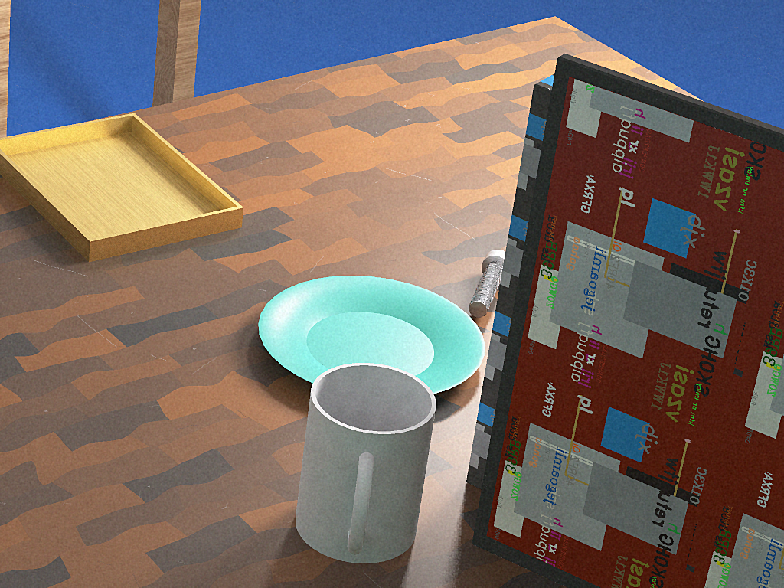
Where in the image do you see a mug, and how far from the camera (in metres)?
[364,467], 1.364 metres

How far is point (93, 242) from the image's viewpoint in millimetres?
1712

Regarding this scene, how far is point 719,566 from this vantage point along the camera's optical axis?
4.048ft

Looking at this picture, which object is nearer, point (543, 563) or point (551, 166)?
point (551, 166)

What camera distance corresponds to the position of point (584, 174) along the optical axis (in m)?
1.175

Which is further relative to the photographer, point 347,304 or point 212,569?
point 347,304

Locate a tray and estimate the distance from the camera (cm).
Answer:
(115, 187), 182.6 cm

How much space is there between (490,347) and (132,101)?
2.520 metres

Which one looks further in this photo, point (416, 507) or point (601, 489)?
point (416, 507)

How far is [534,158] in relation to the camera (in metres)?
1.380

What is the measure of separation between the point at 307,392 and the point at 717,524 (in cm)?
45.4

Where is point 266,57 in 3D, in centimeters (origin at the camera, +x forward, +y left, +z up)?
(412.2, 24.4, 46.0)

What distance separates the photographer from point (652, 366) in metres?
1.202

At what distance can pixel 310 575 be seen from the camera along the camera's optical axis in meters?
1.409

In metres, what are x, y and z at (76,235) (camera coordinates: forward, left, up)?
(1.727, 0.257, 0.048)

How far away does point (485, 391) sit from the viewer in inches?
58.21

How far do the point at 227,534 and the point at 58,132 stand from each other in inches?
22.13

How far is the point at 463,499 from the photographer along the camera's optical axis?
4.931ft

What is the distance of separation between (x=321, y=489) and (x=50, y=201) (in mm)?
470
